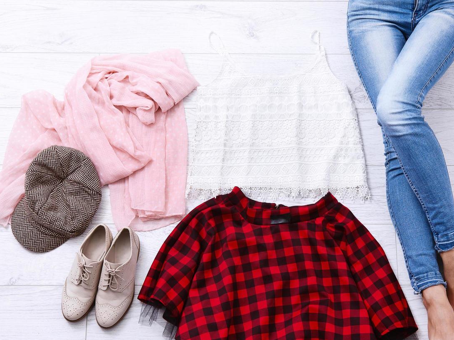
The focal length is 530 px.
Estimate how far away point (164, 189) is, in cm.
139.4
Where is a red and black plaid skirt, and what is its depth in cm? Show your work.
Position in the image: (278, 284)
Edge pixels: (151, 267), (405, 302)
Size in the image = √((405 − 151)² + (302 − 267)²) = 256 px
Actual size ≈ 61.5 cm
Distance = focal length × actual size / size in the image = 530 × 61.5 / 256 = 127.3 cm
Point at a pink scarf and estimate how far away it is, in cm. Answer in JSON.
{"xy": [110, 137], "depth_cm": 142.0}
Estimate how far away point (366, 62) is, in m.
1.338
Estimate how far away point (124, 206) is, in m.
1.402
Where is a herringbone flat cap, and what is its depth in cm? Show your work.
Position in the image: (56, 198)
Edge pixels: (30, 249), (80, 152)
Size in the image = √((80 − 30)² + (249 − 152)²) = 109 px
Actual size ≈ 28.0 cm
Distance = focal length × actual size / size in the image = 530 × 28.0 / 109 = 136.1 cm
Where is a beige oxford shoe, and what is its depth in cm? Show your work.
Position in the image: (117, 279)
Edge pixels: (106, 326), (129, 227)
Size in the image = √((129 − 106)² + (326 − 227)²) = 102 px
Actual size ≈ 24.6 cm
Distance = focal length × actual size / size in the image = 530 × 24.6 / 102 = 127.8 cm
